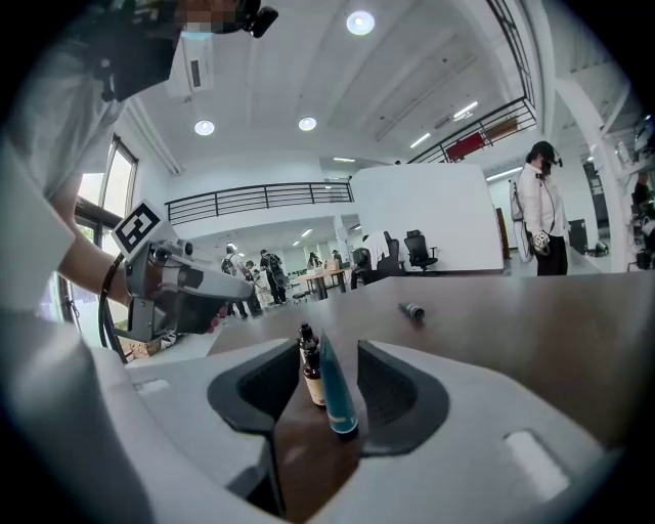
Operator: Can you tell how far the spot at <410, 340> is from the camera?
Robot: 23.1 cm
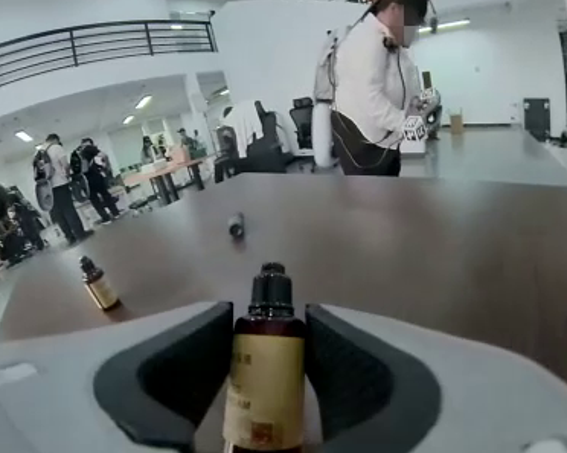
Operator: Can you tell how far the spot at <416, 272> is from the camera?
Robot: 23.5 cm
